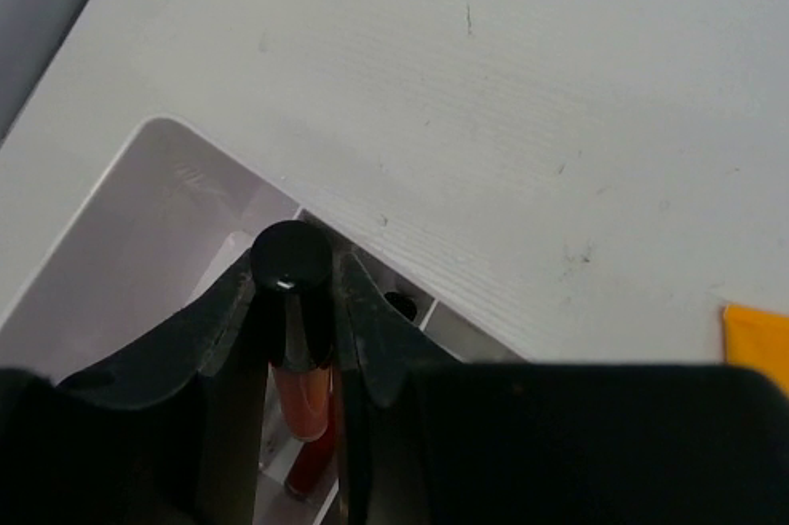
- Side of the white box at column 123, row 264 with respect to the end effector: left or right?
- From what I can see, left.
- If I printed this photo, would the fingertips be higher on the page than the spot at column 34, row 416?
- Yes.
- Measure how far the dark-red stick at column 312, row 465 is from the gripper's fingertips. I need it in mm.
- roughly 134 millimetres
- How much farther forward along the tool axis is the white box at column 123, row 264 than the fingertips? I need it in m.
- 0.026 metres ahead.
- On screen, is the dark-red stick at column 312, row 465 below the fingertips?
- Yes.
